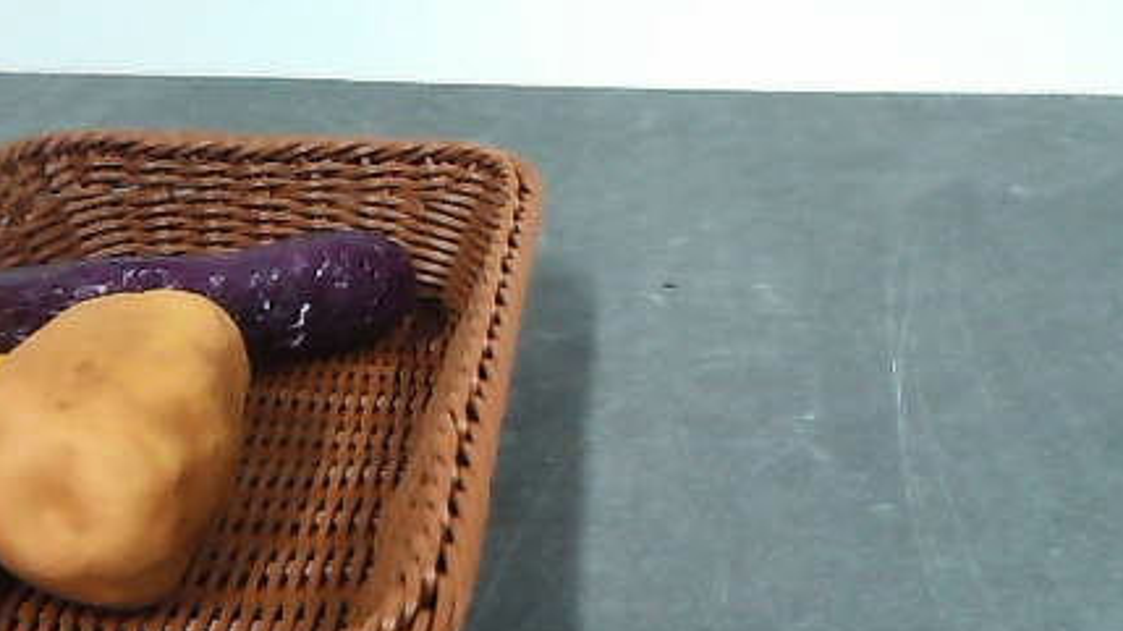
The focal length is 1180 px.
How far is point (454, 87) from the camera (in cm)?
71.3
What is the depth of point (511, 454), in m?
0.385
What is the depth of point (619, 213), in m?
0.560
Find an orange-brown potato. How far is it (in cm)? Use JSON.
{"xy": [108, 438], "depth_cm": 26.9}
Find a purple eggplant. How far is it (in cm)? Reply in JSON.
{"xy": [323, 291], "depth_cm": 37.5}
